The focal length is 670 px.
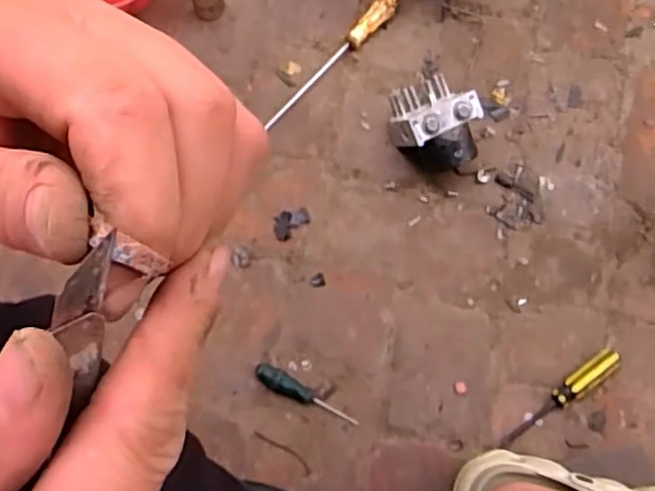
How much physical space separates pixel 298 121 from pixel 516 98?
0.906ft

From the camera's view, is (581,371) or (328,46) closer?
(581,371)

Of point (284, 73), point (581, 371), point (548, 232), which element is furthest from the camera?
point (284, 73)

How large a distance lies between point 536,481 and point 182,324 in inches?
20.68

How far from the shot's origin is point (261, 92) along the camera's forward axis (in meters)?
0.855

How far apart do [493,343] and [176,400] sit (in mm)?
643

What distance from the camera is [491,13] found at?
2.892 feet

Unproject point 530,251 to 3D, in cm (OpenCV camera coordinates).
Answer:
(23.6, 0.6, 77.7)

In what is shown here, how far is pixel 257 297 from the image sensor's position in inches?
30.49

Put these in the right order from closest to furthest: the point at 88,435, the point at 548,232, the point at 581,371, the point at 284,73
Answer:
the point at 88,435 → the point at 581,371 → the point at 548,232 → the point at 284,73

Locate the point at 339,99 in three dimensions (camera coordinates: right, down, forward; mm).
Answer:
(15, -186, 852)

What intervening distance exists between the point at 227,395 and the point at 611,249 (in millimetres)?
467

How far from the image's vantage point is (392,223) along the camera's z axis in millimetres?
790

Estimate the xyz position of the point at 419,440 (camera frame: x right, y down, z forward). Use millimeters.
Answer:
(97, 206, 709)

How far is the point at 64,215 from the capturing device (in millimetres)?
124

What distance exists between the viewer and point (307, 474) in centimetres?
70.5

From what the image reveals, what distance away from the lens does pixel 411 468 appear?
2.241 ft

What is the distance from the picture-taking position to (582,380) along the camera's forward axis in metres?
0.697

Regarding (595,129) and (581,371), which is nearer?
(581,371)

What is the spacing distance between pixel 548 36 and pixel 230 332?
548 mm

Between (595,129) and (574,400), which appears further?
(595,129)

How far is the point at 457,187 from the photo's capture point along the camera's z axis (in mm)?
800

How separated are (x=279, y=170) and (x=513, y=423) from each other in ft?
1.299
